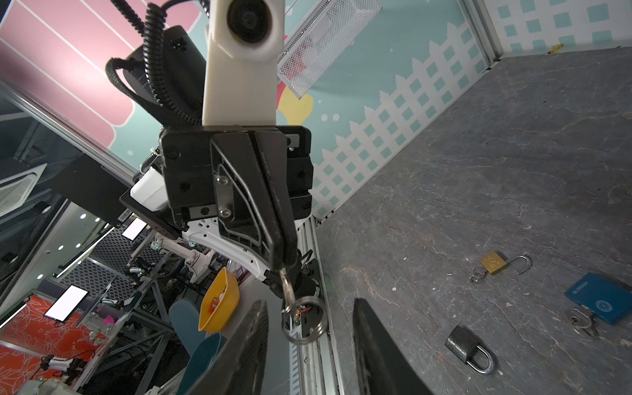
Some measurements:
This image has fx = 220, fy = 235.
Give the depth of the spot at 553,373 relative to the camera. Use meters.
0.231 m
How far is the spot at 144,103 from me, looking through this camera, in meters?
0.197 m
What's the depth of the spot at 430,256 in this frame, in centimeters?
40.6 cm
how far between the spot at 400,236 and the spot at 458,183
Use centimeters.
15.6 cm
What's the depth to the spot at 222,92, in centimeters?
13.0 cm
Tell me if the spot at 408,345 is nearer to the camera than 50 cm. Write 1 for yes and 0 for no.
1
